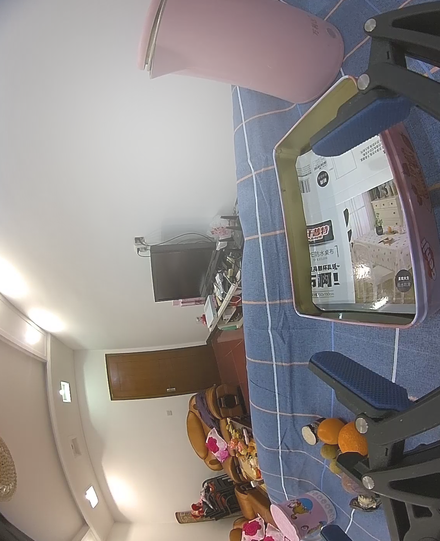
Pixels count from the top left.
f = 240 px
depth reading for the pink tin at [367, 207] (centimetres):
19
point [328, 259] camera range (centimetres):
25
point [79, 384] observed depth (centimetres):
352
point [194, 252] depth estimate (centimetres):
160
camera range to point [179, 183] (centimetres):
126
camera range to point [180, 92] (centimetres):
80
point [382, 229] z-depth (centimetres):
17
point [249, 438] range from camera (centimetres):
155
